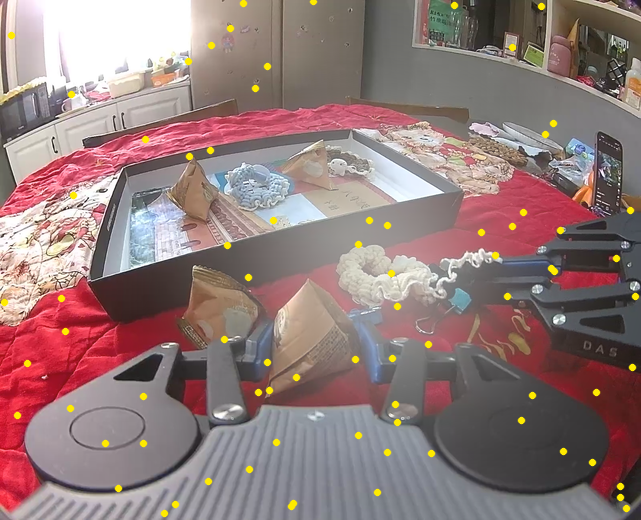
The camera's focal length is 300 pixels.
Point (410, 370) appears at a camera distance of 80 mm.
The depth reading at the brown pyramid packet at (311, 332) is 130 mm.
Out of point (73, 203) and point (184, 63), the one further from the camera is point (184, 63).
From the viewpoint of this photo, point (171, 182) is 326 mm away.
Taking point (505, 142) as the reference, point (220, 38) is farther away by 449 mm.
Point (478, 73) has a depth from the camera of 889 mm.
